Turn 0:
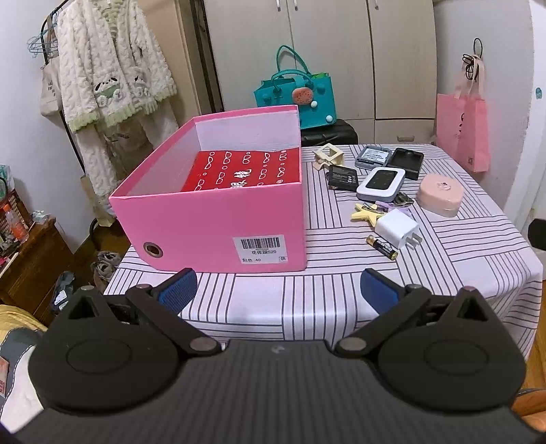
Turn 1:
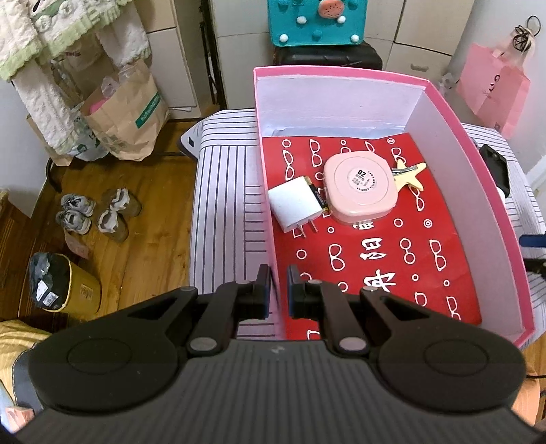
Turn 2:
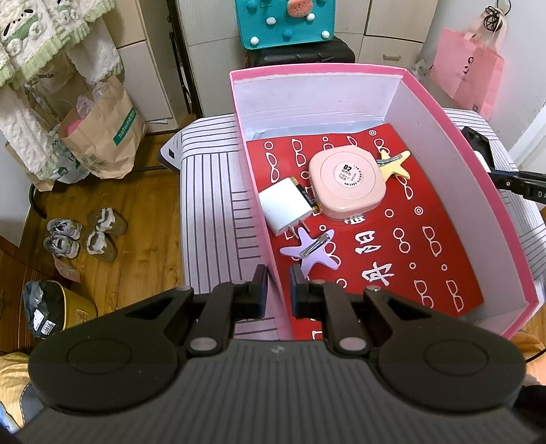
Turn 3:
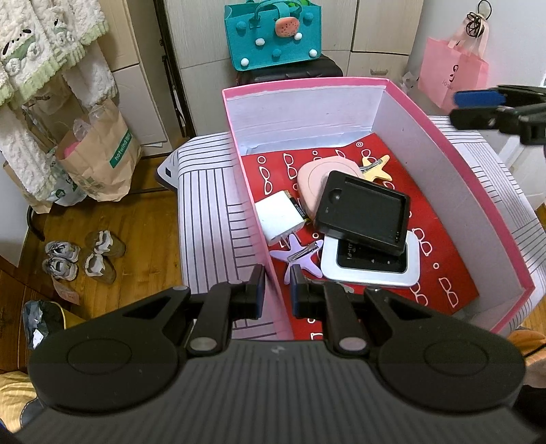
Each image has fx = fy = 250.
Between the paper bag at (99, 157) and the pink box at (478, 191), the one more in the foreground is the pink box.
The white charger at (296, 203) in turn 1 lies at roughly 25 centimeters from the camera.
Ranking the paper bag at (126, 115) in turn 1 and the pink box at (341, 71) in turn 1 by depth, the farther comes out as the paper bag.
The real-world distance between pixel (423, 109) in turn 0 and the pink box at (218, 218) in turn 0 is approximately 128 centimeters.
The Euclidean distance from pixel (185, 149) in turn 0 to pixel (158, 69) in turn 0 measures 87 centimeters.
